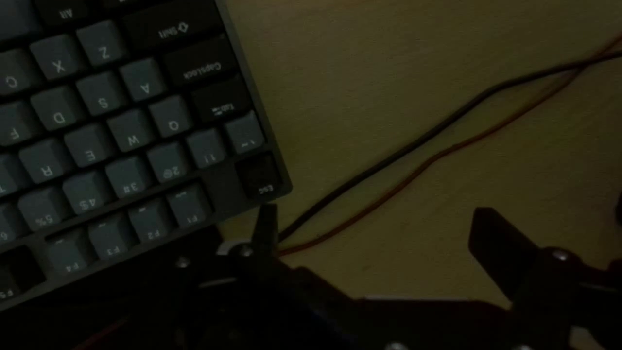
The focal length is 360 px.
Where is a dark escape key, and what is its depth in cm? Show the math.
Location: (259, 175)
Opposite edges: (252, 157), (266, 195)
Span in the image = sqrt((266 - 252)^2 + (195 - 157)^2) = 40 px
Actual span: about 2.2 cm
Depth = focal length * actual span / span in the image = 360 * 2.2 / 40 = 19.8 cm
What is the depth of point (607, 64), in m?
0.26
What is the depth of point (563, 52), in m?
0.24
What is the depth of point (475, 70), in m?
0.23
